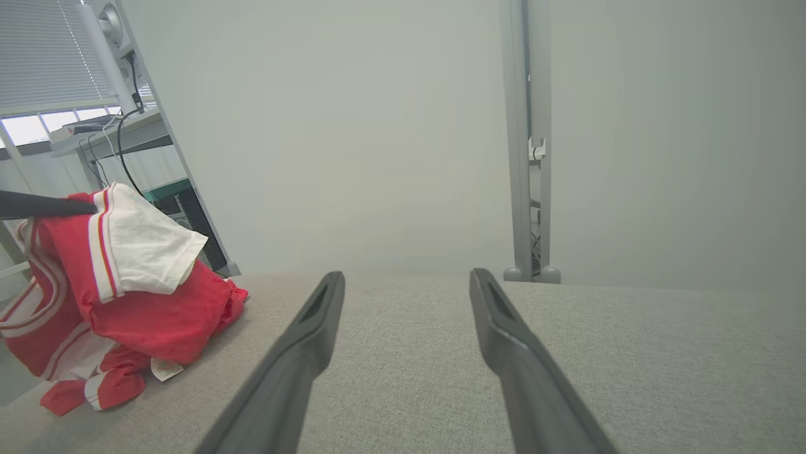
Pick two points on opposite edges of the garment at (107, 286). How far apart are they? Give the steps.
Real size ≈ 15.9 cm
Opposite edges: (65, 217), (150, 358)
Size in the image = √((150 - 65)² + (358 - 217)²) = 165 px
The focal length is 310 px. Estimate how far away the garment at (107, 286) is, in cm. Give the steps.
Depth = focal length · real size / size in the image = 310 · 15.9 / 165 = 29.9 cm
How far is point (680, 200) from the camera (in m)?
0.478
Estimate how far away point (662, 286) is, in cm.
53.2
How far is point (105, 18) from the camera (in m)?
0.866
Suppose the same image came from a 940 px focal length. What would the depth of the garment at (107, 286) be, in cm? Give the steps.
Depth = focal length · real size / size in the image = 940 · 15.9 / 165 = 90.6 cm
